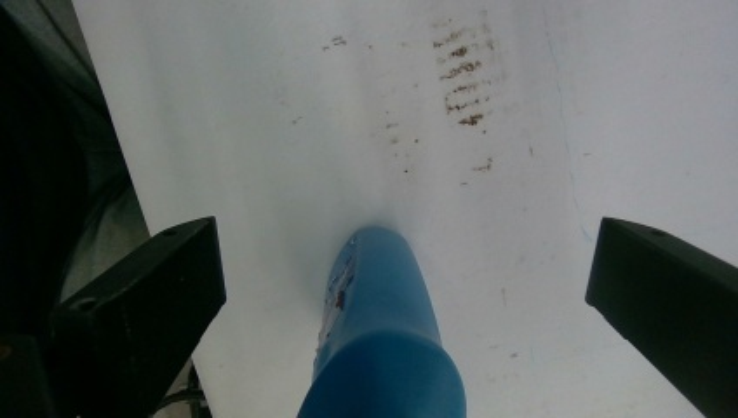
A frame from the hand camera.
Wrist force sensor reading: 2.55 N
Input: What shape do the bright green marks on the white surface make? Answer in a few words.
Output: The marks are brown, not green
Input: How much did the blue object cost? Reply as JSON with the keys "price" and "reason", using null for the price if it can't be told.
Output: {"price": null, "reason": "The photo doesn't show what it cost."}
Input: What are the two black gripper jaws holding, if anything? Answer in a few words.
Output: Nothing, the jaws are apart
Input: Which sits in front relative to the camera, point (390, 44) or the spot @ (383, 338)?
Output: the spot @ (383, 338)
Input: need distance point (519, 317) to the spot @ (383, 338)
Output: 20.0 cm
Input: Depth estimate for point (347, 53), please.
Output: 25.3 cm
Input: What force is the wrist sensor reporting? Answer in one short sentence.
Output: The wrist force sensor reads 2.55 N.
Input: Distance between point (578, 340) and point (89, 119) please
Output: 49.4 cm
